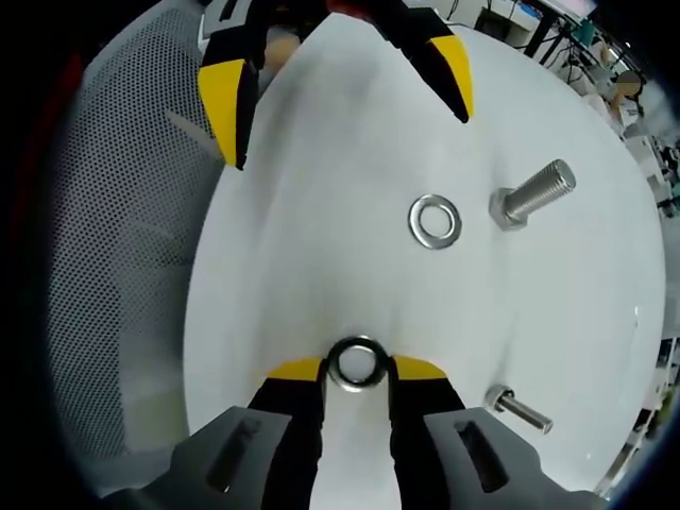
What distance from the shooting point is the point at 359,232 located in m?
0.14

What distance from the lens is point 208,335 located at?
0.13 metres

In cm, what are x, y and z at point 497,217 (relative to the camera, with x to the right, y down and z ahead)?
(10.3, -3.0, 12.9)

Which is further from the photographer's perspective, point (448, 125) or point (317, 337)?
point (448, 125)

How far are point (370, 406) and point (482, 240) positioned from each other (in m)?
0.13

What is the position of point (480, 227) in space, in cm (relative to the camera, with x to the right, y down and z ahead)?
(9.0, -2.2, 13.3)

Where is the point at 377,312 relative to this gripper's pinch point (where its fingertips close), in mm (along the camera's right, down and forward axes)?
(13, -31, 2)

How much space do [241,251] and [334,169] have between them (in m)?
0.08

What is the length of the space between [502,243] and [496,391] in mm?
104

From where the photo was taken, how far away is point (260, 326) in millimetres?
128

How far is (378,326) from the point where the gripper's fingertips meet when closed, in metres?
0.03

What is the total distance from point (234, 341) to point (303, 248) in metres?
0.08

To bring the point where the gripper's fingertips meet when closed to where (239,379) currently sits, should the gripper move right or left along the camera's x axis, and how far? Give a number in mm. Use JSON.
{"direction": "left", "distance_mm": 76}

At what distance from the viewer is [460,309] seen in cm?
12.5

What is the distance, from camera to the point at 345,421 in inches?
4.61

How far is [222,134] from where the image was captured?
66 millimetres

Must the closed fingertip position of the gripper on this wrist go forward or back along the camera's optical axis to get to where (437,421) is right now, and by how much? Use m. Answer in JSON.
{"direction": "back", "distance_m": 0.074}

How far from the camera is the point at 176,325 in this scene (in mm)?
168

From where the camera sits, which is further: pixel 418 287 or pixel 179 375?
pixel 179 375

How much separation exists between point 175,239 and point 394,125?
0.21 m

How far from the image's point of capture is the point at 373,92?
0.15 m

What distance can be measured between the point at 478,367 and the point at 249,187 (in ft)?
0.66

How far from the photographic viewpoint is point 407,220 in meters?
0.14

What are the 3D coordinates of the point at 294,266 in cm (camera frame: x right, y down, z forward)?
(-3.2, 0.4, 13.3)

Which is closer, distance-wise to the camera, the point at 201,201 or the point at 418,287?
the point at 418,287
